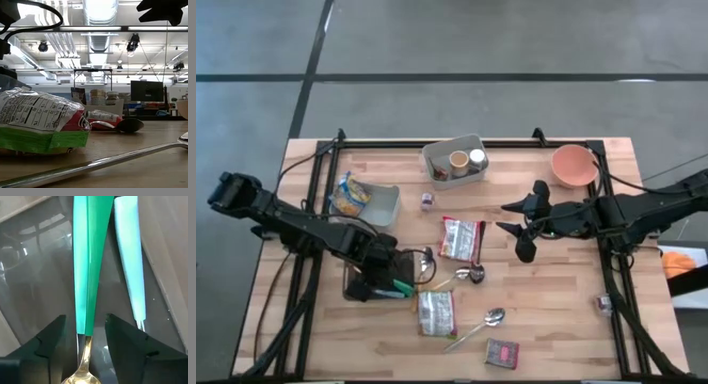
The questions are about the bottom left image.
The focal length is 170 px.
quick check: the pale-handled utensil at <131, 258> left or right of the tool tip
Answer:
Right.
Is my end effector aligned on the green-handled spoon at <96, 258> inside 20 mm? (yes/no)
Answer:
No.
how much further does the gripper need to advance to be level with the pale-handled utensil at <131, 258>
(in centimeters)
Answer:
2.4 cm.
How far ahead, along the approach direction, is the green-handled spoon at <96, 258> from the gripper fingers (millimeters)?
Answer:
9 mm.
